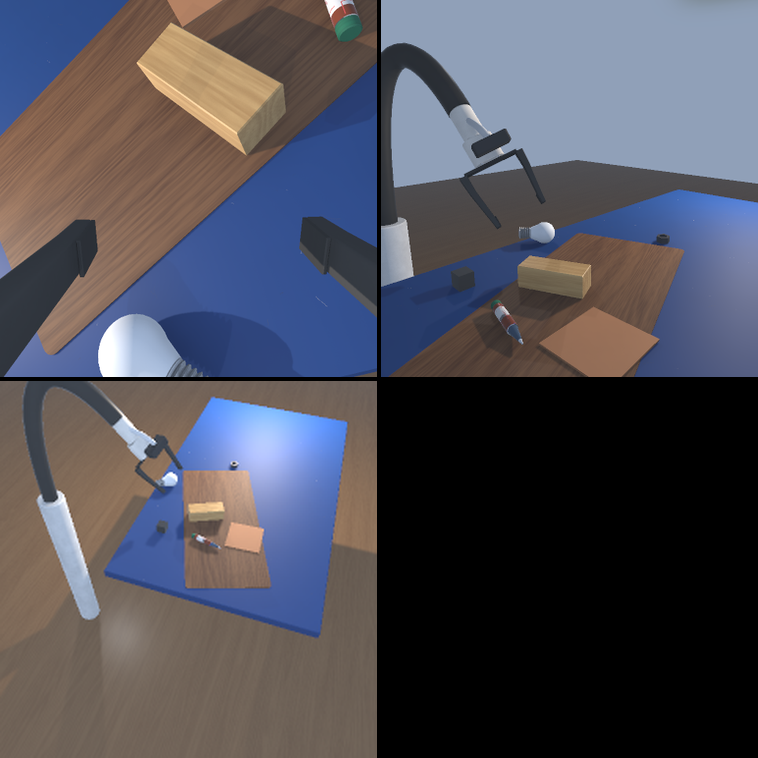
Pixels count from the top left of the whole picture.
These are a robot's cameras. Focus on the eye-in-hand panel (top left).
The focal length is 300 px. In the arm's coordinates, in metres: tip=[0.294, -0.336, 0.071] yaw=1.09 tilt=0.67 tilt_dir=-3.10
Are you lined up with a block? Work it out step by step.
Block: at (214, 86)
Where the gripper would land if lowered straight down: (238, 252)
Offset right in the picture ~ -0.001 m
Offset up in the picture ~ 0.112 m
Picture right, in the arm's axes = (cos(yaw), sin(yaw)) = (cos(1.09), sin(1.09)) = (0.462, 0.887)
Picture up, in the arm's axes = (-sin(yaw), cos(yaw)) = (-0.887, 0.462)
Move = offset right * picture right + offset up * picture up = -0.001 * (0.462, 0.887) + 0.112 * (-0.887, 0.462) = (-0.100, 0.051) m
New position = tip + move = (0.294, -0.336) + (-0.100, 0.051) = (0.194, -0.285) m
Distance to move = sqrt((-0.100)**2 + 0.051**2) = 0.112 m
Lined up (within 0.02 m)? 0.112 >= 0.02, so no
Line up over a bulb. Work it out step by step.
Bulb: at (140, 350)
Where the gripper would land if lowered straight down: (238, 252)
Offset right in the picture ~ -0.056 m
Offset up in the picture ~ -0.059 m
Picture right, in the arm's axes = (cos(yaw), sin(yaw)) = (cos(1.09), sin(1.09)) = (0.462, 0.887)
Picture up, in the arm's axes = (-sin(yaw), cos(yaw)) = (-0.887, 0.462)
Move = offset right * picture right + offset up * picture up = -0.056 * (0.462, 0.887) + (-0.059) * (-0.887, 0.462) = (0.026, -0.077) m
New position = tip + move = (0.294, -0.336) + (0.026, -0.077) = (0.320, -0.413) m
Distance to move = sqrt(0.026**2 + (-0.077)**2) = 0.081 m
Lined up already (within 0.02 m)? 0.081 >= 0.02, so no
